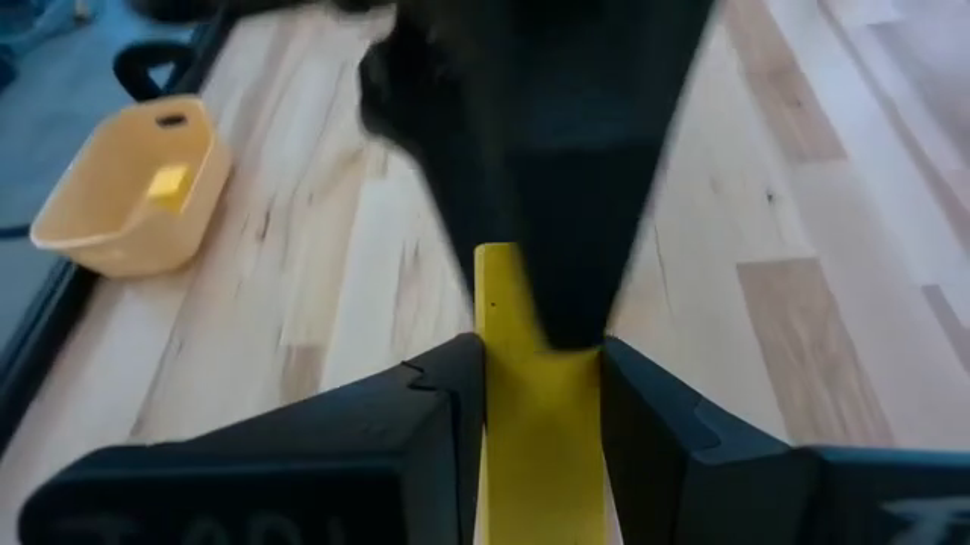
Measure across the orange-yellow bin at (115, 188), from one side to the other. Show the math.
Physical size ≈ 12.0 cm
Edges: (77, 155), (211, 211)
Size in pixels = sqrt((211 - 77)^2 + (211 - 155)^2) = 145 px
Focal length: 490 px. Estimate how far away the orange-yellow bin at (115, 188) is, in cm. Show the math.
Distance = focal length * physical size / size in pixels = 490 * 12.0 / 145 = 40.6 cm
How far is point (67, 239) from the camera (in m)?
0.376
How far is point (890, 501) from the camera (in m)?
0.035
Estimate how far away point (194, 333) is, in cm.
35.5
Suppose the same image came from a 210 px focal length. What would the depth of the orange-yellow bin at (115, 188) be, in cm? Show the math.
Distance = focal length * physical size / size in pixels = 210 * 12.0 / 145 = 17.4 cm
